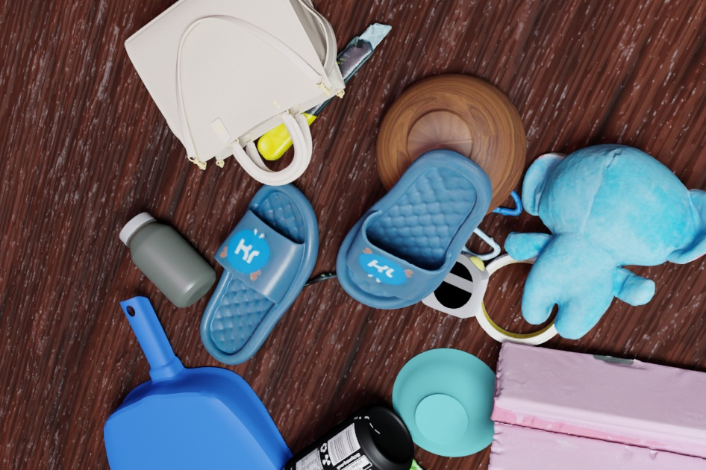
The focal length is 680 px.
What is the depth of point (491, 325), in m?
0.67
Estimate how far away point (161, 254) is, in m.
0.74
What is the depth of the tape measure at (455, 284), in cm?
68.7
